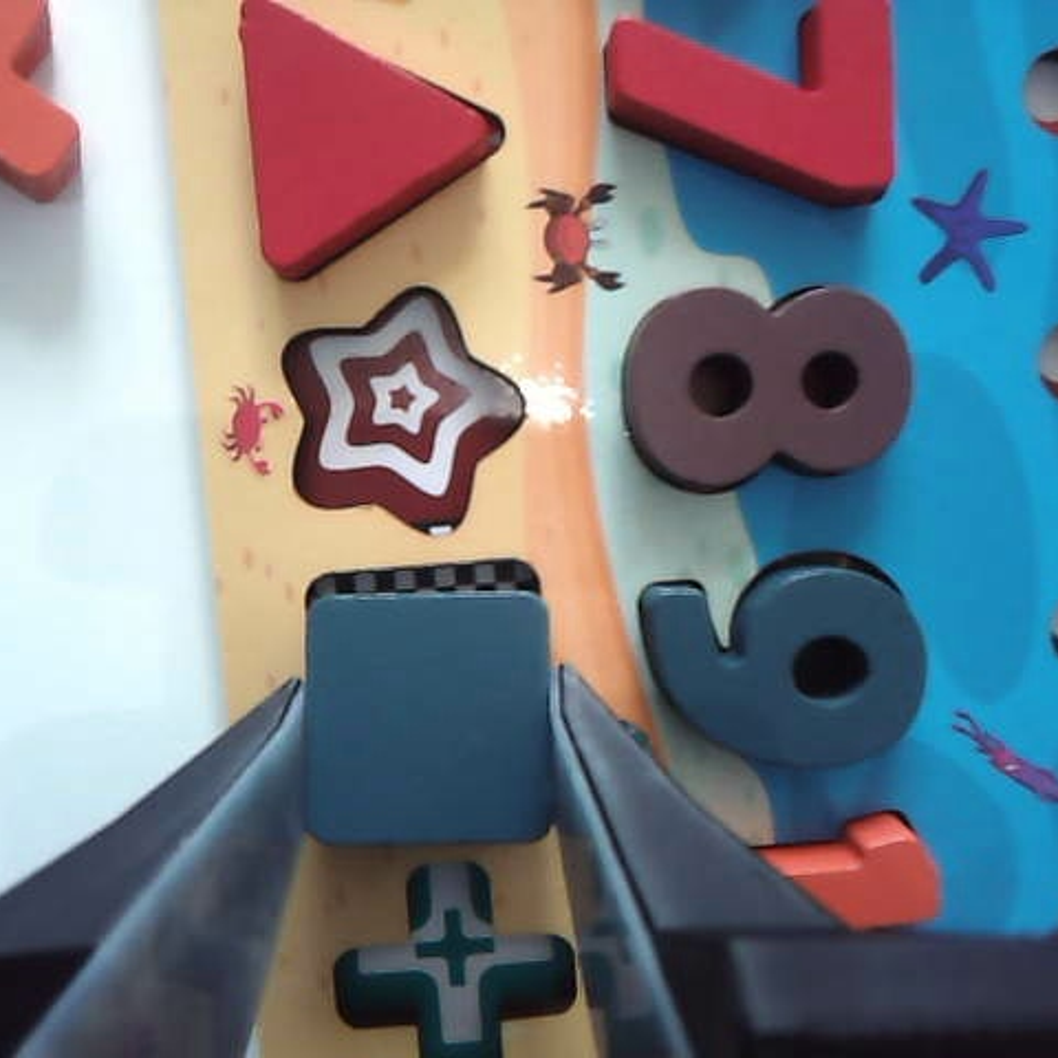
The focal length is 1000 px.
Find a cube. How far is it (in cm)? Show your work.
Location: (428, 715)
Endpoints: (430, 589), (430, 843)
Size in pixels = 843 − 589 = 254 px
Physical size ≈ 2.9 cm
Distance = focal length × physical size ÷ size in pixels = 1000 × 2.9 ÷ 254 = 11.4 cm
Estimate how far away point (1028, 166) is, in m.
0.145
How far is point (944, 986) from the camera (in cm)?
4.2
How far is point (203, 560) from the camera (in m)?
0.145
